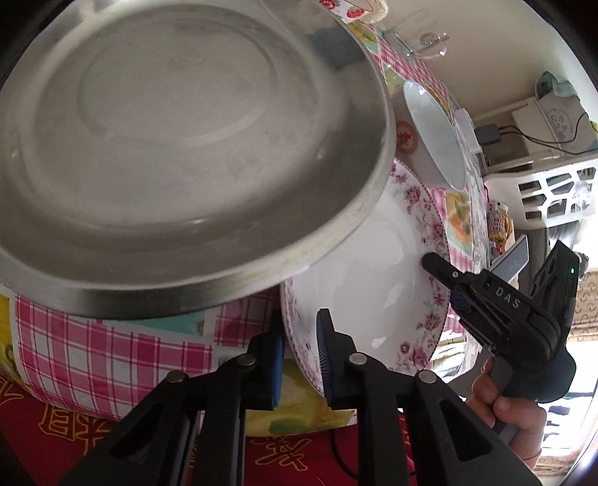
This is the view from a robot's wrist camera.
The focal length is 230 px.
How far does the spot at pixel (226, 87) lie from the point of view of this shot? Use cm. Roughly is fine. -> Roughly 9 cm
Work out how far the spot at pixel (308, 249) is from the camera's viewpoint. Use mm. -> Roughly 70 mm
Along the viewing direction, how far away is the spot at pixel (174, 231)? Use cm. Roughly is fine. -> Roughly 8 cm
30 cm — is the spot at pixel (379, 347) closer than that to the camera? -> Yes
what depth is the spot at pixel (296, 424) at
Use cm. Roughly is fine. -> Roughly 13 cm
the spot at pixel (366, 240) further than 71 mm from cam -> Yes
